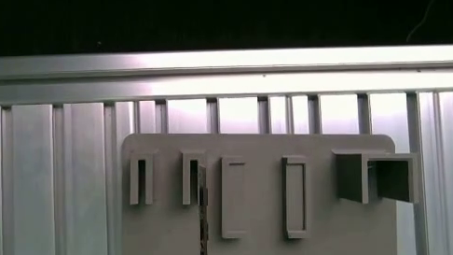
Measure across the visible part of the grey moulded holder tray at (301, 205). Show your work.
Real span ≈ 20.7 cm
Edge pixels: (122, 242), (396, 242)
Span in the image = 396 - 122 = 274 px
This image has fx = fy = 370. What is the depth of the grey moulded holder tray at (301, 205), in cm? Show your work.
Distance from the camera = focal length · real span / span in the image = 370 · 20.7 / 274 = 28.0 cm
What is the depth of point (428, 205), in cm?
28.7
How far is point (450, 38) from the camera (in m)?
1.14
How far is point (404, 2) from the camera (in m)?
1.12
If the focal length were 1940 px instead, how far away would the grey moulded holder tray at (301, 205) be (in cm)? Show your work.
Distance from the camera = focal length · real span / span in the image = 1940 · 20.7 / 274 = 146.6 cm
